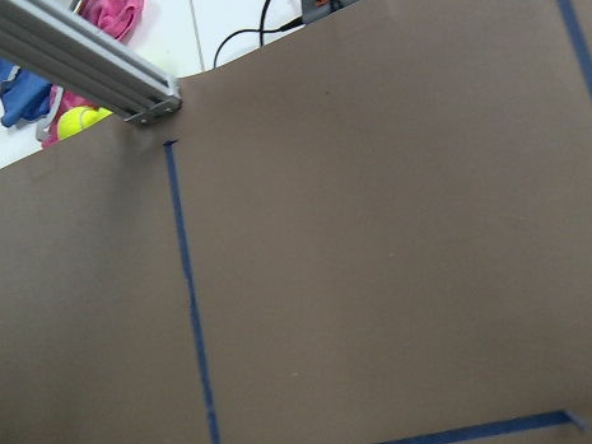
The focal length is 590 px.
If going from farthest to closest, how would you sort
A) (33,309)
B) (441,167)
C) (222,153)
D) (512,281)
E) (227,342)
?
(33,309) > (222,153) > (227,342) > (441,167) > (512,281)

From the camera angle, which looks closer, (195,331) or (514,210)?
(514,210)

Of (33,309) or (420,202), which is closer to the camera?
(420,202)

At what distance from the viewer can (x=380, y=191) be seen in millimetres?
527

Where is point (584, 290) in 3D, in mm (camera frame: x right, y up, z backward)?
(219, -52, -445)

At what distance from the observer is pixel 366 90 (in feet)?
1.796

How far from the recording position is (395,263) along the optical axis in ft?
1.673

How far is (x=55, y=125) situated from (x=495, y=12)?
1.971ft

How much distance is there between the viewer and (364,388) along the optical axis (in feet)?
1.650

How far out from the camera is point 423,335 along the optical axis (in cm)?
49.0

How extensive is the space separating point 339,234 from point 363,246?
26 millimetres

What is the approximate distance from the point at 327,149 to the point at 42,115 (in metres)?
0.516

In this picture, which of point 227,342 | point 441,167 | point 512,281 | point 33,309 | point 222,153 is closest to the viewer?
point 512,281

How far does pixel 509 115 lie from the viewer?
48.9cm

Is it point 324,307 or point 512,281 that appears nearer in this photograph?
point 512,281

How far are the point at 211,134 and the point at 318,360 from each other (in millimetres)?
257

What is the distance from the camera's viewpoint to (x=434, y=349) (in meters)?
0.484

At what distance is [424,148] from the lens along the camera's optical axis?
0.515 m

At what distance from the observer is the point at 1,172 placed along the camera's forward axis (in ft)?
2.425

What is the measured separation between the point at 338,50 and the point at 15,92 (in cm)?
56.3

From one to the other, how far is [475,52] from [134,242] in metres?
0.390

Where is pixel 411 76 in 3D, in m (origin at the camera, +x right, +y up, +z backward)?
(0.104, 0.131, -0.531)

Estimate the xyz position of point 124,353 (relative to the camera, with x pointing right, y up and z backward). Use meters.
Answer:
(-0.180, -0.137, -0.615)
